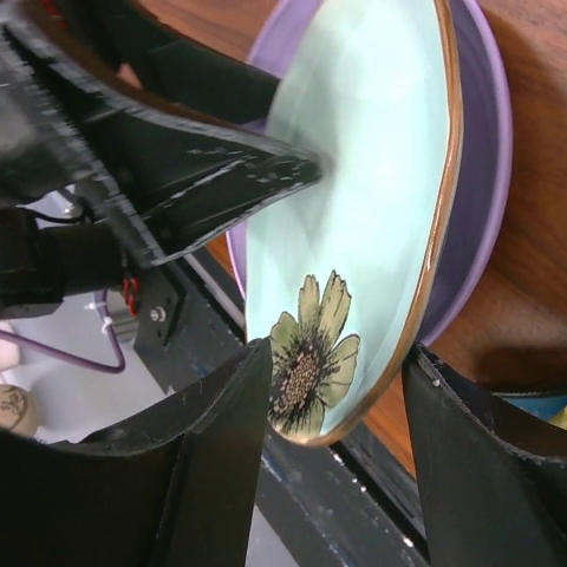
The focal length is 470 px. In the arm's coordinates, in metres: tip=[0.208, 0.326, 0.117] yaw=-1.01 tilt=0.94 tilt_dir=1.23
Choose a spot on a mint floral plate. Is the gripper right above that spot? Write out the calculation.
Mint floral plate: pixel (344, 254)
Where the gripper would land: (366, 335)
Error right in the image ≈ -0.023 m
Error up in the image ≈ 0.025 m
Image right, in the arm's axes = (cos(yaw), sin(yaw)) = (cos(-1.01), sin(-1.01)) = (0.532, -0.847)
Image up, in the arm's axes = (-sin(yaw), cos(yaw)) = (0.847, 0.532)
Move = error right × image right + error up × image up = -0.023 × (0.532, -0.847) + 0.025 × (0.847, 0.532) = (0.009, 0.033) m
Goal = tip + move = (0.208, 0.326) + (0.009, 0.033) = (0.217, 0.359) m
Distance to move = √(0.009² + 0.033²) = 0.034 m
Lined up (within 0.02 m)? 0.034 ≥ 0.02, so no
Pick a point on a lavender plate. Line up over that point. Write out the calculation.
Lavender plate: pixel (275, 58)
Where the gripper would land: (366, 335)
Error right in the image ≈ -0.108 m
Error up in the image ≈ 0.122 m
Image right, in the arm's axes = (cos(yaw), sin(yaw)) = (cos(-1.01), sin(-1.01)) = (0.532, -0.847)
Image up, in the arm's axes = (-sin(yaw), cos(yaw)) = (0.847, 0.532)
Move = error right × image right + error up × image up = -0.108 × (0.532, -0.847) + 0.122 × (0.847, 0.532) = (0.046, 0.156) m
Goal = tip + move = (0.208, 0.326) + (0.046, 0.156) = (0.254, 0.482) m
Distance to move = √(0.046² + 0.156²) = 0.163 m
Already lined up (within 0.02 m)? 0.163 ≥ 0.02, so no
